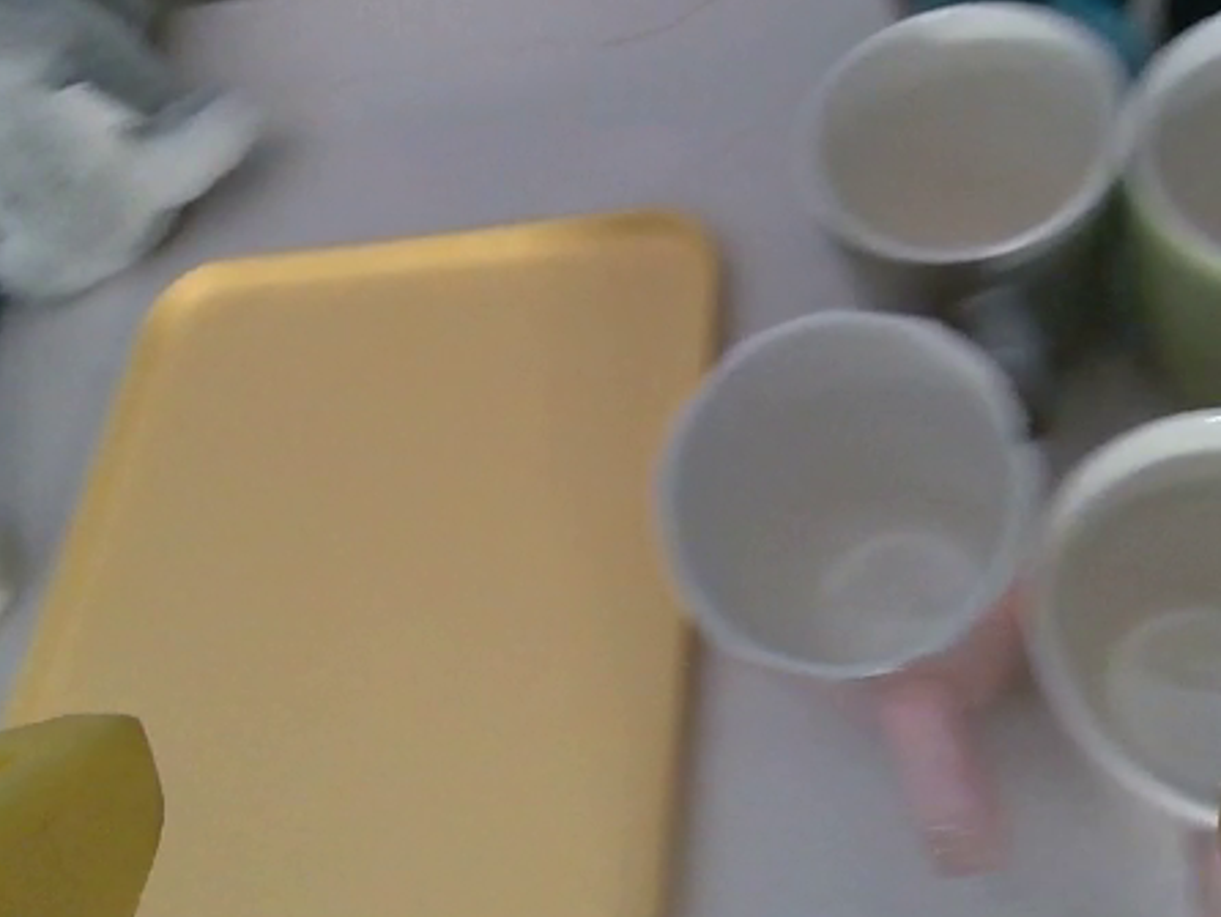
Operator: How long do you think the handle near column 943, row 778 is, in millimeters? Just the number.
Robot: 43
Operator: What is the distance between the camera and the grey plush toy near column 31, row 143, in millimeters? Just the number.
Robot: 446
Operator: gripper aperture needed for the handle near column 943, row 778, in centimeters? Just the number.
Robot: 1.6
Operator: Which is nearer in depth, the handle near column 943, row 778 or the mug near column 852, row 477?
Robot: handle
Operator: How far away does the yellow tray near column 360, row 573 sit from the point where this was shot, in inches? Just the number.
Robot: 15.4
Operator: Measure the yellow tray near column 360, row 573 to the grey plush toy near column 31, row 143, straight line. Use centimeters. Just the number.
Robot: 23.6
